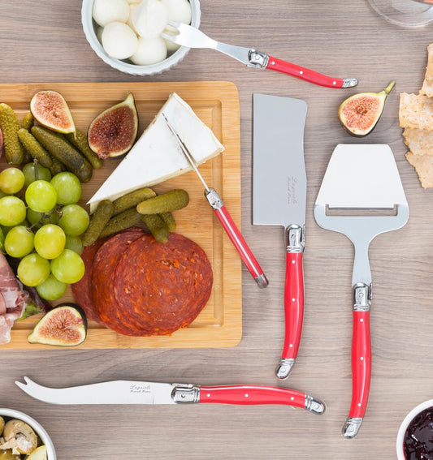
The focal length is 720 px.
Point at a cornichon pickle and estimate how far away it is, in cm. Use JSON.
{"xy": [58, 147], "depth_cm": 51.9}
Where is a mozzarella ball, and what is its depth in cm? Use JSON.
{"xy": [119, 40], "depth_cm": 49.9}
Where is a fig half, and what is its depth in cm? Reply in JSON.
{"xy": [114, 129], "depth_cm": 52.8}
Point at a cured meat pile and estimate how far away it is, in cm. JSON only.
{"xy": [144, 283], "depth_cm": 51.8}
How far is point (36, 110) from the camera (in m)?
0.525
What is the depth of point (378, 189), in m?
0.545
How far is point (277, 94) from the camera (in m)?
0.550
